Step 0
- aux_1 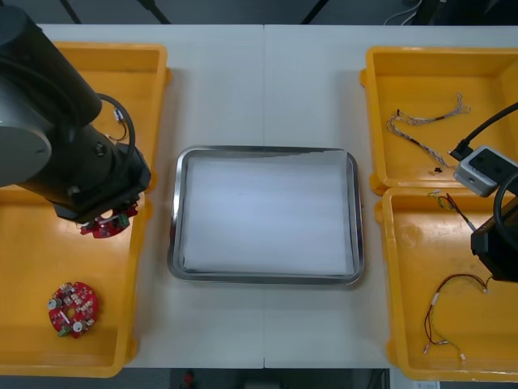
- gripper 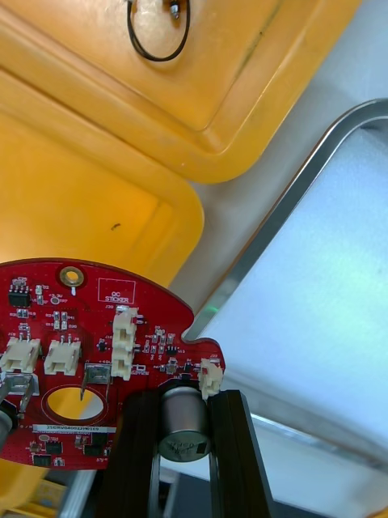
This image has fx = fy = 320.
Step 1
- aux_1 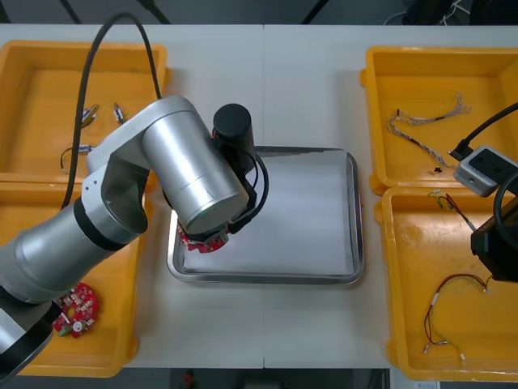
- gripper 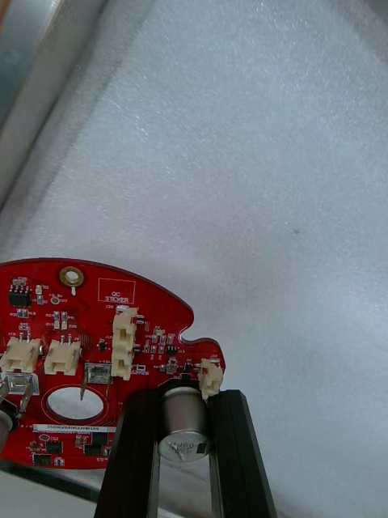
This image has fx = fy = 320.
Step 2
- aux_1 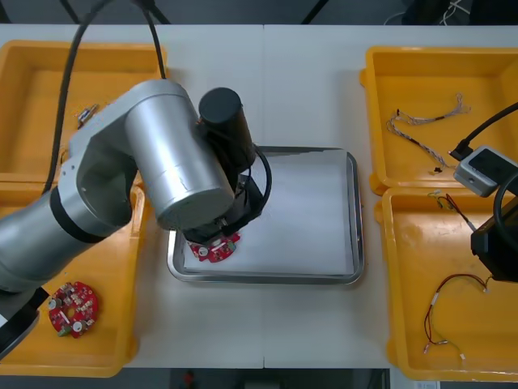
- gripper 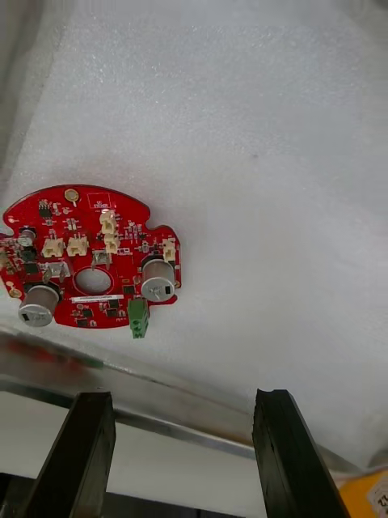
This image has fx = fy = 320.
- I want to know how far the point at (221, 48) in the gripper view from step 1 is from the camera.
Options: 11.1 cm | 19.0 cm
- 11.1 cm
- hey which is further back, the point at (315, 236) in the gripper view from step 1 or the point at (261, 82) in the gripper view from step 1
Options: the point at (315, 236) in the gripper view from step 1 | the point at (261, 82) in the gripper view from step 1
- the point at (315, 236) in the gripper view from step 1
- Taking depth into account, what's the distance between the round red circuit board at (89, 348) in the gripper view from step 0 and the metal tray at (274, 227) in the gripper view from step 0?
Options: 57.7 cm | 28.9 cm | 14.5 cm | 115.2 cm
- 14.5 cm
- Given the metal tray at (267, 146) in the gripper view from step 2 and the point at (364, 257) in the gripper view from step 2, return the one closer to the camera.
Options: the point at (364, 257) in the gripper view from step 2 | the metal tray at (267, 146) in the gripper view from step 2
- the metal tray at (267, 146) in the gripper view from step 2
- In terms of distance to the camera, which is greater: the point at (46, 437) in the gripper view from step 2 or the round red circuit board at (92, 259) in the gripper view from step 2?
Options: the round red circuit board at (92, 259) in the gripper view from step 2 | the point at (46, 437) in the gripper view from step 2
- the point at (46, 437) in the gripper view from step 2
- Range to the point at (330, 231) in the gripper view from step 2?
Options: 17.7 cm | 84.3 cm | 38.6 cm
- 17.7 cm
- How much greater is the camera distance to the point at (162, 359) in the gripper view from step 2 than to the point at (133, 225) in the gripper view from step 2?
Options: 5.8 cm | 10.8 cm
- 5.8 cm
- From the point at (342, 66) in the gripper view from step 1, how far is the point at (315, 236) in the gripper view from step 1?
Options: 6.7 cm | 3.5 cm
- 6.7 cm
